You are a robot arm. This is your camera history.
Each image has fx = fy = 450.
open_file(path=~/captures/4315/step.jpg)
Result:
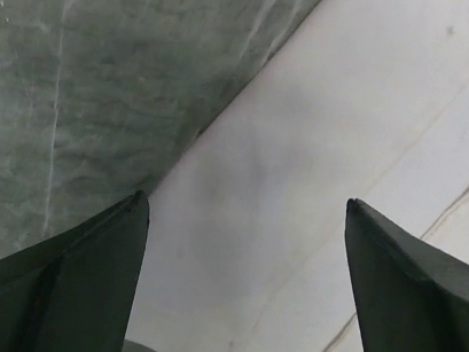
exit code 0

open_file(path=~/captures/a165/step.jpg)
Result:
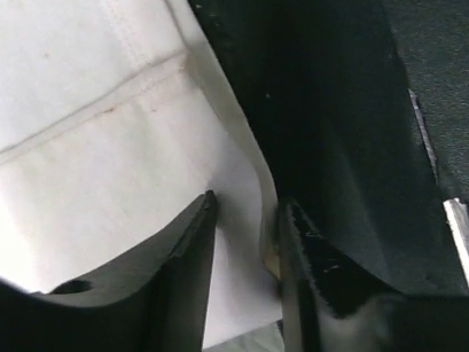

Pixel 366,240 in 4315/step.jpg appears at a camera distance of 0.117 metres.
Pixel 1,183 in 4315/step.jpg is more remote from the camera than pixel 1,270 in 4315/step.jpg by 0.092 metres.
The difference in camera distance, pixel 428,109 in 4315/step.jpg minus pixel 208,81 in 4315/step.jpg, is 0.050 metres.
